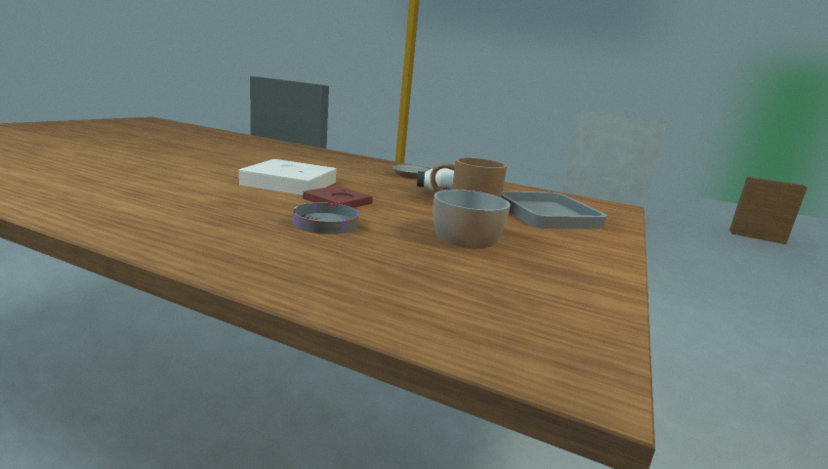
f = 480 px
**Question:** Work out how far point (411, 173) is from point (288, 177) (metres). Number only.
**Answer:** 0.286

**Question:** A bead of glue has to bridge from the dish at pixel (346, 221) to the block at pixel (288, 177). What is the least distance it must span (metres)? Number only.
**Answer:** 0.103

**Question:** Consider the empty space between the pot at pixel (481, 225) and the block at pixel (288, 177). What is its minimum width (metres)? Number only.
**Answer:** 0.242

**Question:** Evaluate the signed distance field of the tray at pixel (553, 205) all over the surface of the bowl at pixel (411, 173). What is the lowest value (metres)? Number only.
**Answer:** 0.185

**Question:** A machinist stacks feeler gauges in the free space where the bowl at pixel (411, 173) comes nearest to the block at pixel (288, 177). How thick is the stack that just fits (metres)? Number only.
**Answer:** 0.147

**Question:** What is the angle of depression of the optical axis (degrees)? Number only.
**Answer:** 19

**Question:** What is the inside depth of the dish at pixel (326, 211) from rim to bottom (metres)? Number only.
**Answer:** 0.015

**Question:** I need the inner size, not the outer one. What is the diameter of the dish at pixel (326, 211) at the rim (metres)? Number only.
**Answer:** 0.088

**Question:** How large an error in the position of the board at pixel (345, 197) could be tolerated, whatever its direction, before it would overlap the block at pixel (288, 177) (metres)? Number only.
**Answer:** 0.007

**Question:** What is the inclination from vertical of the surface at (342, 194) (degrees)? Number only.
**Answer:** 89

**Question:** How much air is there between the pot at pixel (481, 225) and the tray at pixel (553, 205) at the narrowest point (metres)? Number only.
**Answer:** 0.097

